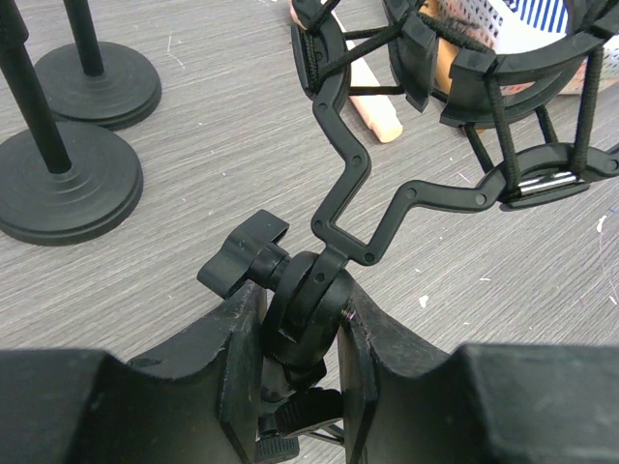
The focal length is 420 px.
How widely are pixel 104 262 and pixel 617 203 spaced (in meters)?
0.50

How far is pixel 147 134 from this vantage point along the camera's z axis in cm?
36.6

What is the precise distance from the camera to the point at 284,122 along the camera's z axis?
0.41 m

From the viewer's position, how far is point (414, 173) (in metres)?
0.41

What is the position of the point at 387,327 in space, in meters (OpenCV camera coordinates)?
(0.018, 0.022, 0.096)

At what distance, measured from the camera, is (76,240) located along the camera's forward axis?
296 mm

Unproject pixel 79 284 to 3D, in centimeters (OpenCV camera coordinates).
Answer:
(-15.8, 3.6, 28.4)

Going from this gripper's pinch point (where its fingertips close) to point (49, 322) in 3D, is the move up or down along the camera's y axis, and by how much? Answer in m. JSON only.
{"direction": "down", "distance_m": 0.040}

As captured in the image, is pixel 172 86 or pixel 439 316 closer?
pixel 439 316

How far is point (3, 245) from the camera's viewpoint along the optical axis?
0.29 metres

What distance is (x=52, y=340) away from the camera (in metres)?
0.26

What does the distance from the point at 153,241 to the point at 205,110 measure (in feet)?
0.49

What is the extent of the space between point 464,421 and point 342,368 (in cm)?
8.6

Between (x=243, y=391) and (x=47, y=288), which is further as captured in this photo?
(x=47, y=288)

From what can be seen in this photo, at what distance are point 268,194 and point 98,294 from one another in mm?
152

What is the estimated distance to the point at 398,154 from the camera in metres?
0.42

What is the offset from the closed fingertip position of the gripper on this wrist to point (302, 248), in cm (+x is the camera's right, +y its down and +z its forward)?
(-0.3, -0.5, 18.6)

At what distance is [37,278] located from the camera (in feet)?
0.92

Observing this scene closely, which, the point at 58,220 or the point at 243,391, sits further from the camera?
the point at 58,220

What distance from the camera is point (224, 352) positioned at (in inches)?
3.15

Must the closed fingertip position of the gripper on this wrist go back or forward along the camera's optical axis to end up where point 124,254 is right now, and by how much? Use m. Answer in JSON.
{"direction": "forward", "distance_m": 0.153}

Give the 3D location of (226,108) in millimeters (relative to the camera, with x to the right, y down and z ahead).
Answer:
(-80, -119, 403)

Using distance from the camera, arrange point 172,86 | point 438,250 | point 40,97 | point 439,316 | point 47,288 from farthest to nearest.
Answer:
point 172,86
point 438,250
point 439,316
point 47,288
point 40,97

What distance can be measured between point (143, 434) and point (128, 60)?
416mm

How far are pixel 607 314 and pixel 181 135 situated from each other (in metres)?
0.41

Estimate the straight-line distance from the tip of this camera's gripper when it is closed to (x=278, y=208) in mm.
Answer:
207

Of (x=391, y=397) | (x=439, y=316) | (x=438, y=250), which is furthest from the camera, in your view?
(x=438, y=250)
